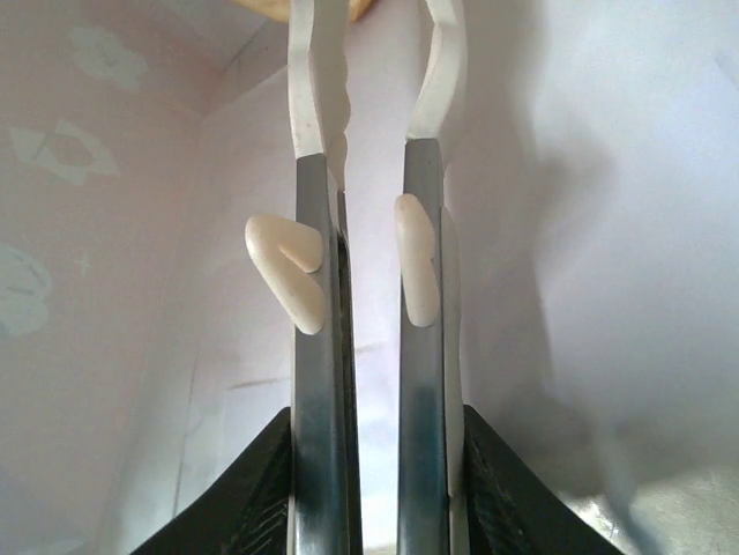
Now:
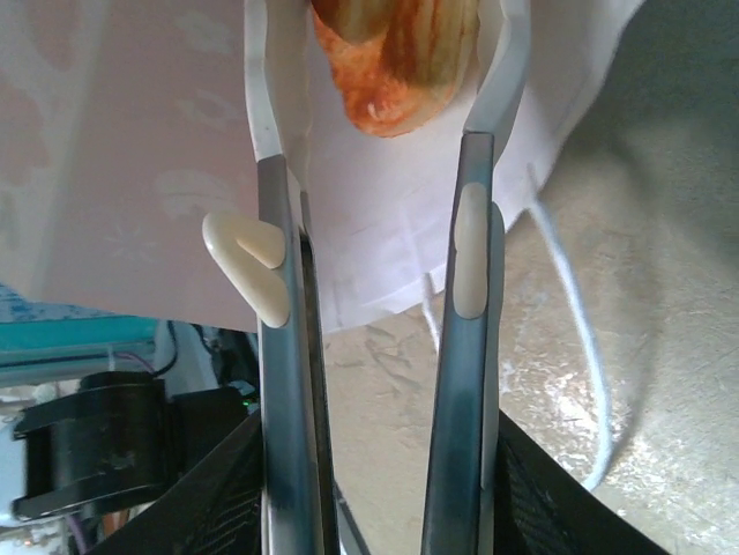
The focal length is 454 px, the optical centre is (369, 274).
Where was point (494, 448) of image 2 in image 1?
on the gripper
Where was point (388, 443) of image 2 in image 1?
hidden
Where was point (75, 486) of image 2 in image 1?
out of view
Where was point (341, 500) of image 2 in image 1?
hidden
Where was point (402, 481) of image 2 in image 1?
hidden
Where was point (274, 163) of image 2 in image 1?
moved
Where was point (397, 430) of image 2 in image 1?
hidden
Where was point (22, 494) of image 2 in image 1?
out of view
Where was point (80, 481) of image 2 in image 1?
out of view
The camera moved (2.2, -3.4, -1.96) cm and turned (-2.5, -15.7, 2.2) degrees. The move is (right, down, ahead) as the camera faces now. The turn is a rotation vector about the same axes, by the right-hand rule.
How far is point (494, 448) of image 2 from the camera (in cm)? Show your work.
Match in image 1: it moves with the camera, so can't triangulate
Depth ≈ 7.8 cm
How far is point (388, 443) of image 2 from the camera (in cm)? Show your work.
Match in image 1: hidden, so can't triangulate
Depth ≈ 24.1 cm
